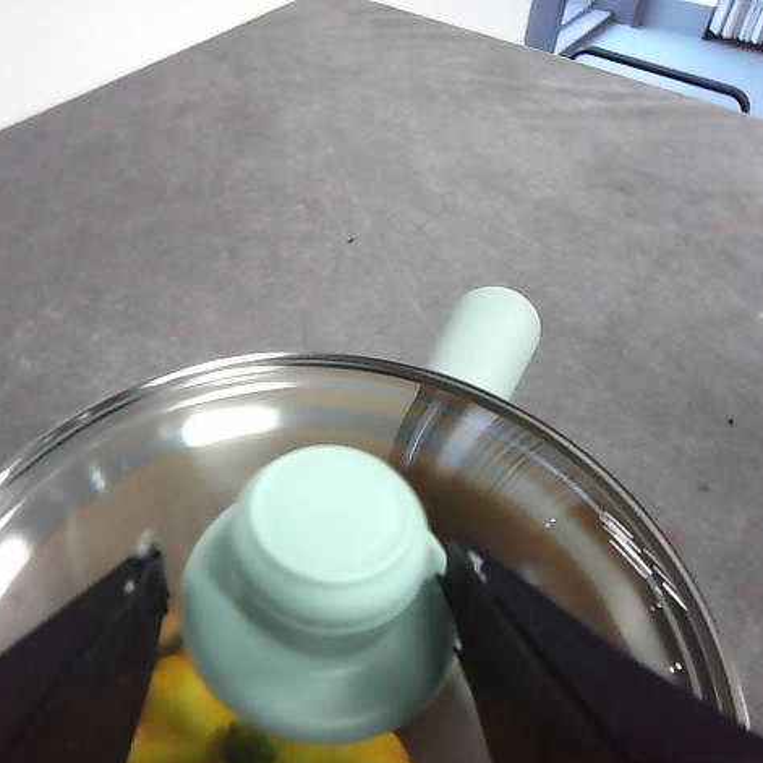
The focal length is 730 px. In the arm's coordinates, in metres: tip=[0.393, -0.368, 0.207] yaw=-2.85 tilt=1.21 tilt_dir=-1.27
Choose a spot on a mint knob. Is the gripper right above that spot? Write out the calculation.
Mint knob: pixel (321, 567)
Where the gripper would land: (314, 566)
Gap right in the picture ~ 0.001 m
Gap up in the picture ~ -0.010 m
Picture right, in the arm's axes = (cos(yaw), sin(yaw)) = (cos(-2.85), sin(-2.85)) = (-0.958, -0.287)
Picture up, in the arm's axes = (-sin(yaw), cos(yaw)) = (0.287, -0.958)
Move = gap right * picture right + gap up * picture up = 0.001 * (-0.958, -0.287) + (-0.010) * (0.287, -0.958) = (-0.004, 0.009) m
New position = tip + move = (0.393, -0.368) + (-0.004, 0.009) = (0.389, -0.359) m
Length of the move = sqrt((-0.004)**2 + 0.009**2) = 0.010 m
Lined up (within 0.02 m)? 0.010 < 0.02, so yes
